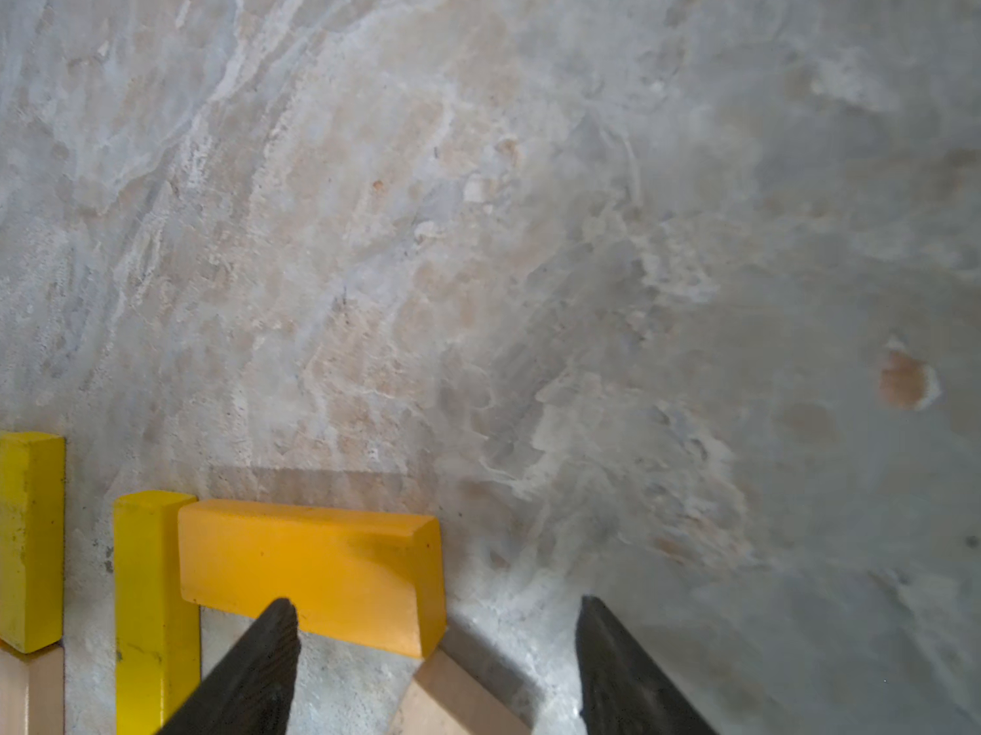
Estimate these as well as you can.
Q1. Along the gripper's forward direction, how far do the fingertips have left to the yellow bar at (31, 452)?
A) 321 millimeters
B) 98 millimeters
C) 177 millimeters
D) 54 millimeters
A1. B)

Q2. What's the range from the camera to the yellow block at (354, 566)?
A) 116 millimeters
B) 206 millimeters
A2. A)

Q3. Tell me if the yellow bar at (31, 452) is further right than the fingers.
A) Yes
B) No
A3. B)

Q4. Please say if the yellow block at (354, 566) is on the left or right of the tool.
A) right
B) left
A4. B)

